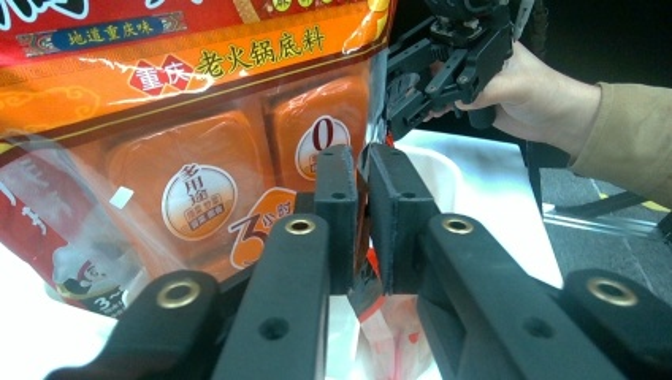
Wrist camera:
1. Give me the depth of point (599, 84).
Seen from the camera, point (599, 84) lies at a depth of 29.2 centimeters.
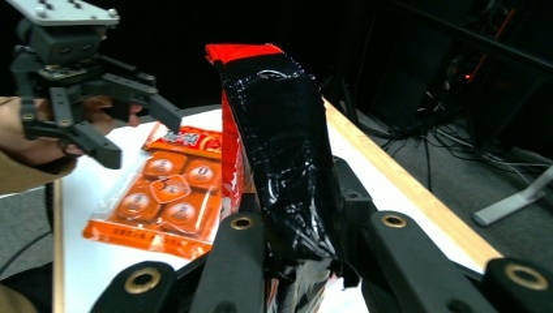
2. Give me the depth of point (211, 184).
Seen from the camera, point (211, 184) lies at a depth of 44.5 centimeters.
